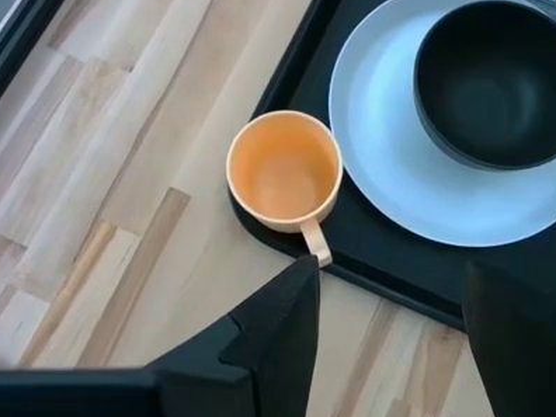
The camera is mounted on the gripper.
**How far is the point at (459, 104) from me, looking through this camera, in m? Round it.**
0.43m

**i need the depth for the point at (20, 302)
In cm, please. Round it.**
44cm

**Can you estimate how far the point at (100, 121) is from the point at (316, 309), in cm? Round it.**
41cm

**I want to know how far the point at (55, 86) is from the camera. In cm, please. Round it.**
47cm

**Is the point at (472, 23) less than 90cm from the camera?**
Yes

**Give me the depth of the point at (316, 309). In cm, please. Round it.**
10cm

